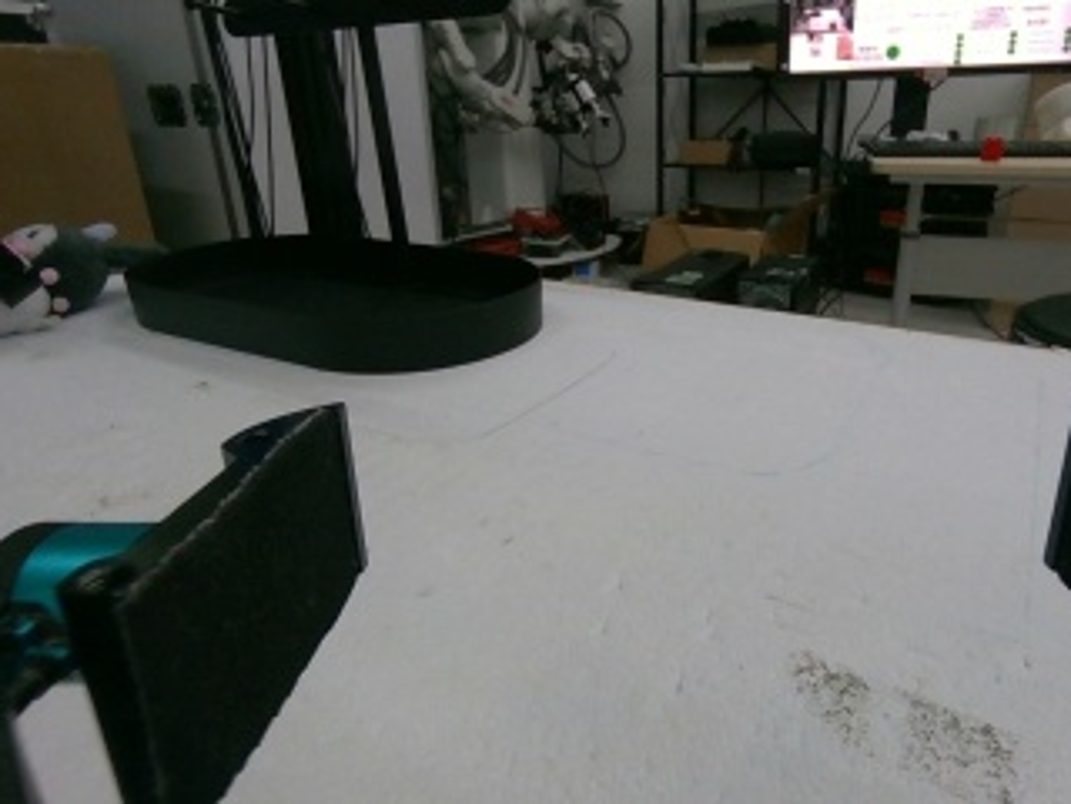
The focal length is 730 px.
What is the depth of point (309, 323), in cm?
37.0
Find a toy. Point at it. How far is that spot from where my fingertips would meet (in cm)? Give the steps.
Where the fingertips would meet: pixel (682, 443), depth ≈ 11.2 cm
Toy: pixel (71, 256), depth ≈ 47.3 cm
Ahead = object depth − fingertip depth = 47.3 − 11.2 = 36.1 cm
Right of the fingertips ≈ -37.1 cm
Down from the fingertips ≈ -10.1 cm
Distance = √(ahead² + right² + down²) = √(36.1² + (-37.1)² + (-10.1)²) = 52.7 cm
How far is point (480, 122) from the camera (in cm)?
270.3
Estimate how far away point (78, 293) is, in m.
0.482
